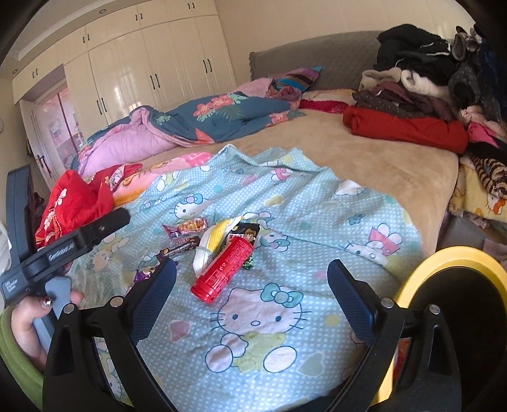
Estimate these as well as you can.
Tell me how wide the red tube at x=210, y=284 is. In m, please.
0.03 m
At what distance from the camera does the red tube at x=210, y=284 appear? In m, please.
0.21 m
